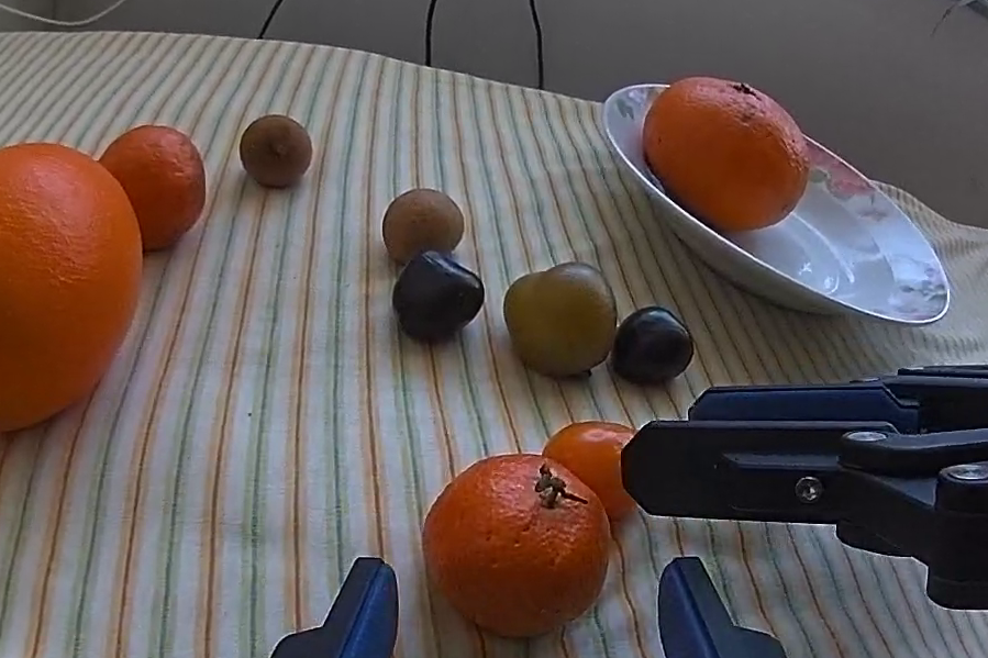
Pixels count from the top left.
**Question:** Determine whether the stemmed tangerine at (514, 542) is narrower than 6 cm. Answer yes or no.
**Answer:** yes

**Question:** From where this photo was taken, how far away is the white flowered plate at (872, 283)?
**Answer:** Roughly 28.2 cm from the viewpoint.

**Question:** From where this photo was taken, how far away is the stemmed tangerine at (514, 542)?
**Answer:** The stemmed tangerine at (514, 542) sits about 12.0 cm away.

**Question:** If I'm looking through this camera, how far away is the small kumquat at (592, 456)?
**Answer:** Depth: 15.3 cm.

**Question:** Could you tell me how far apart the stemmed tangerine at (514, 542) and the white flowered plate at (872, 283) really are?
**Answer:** Roughly 24.2 cm in a straight line.

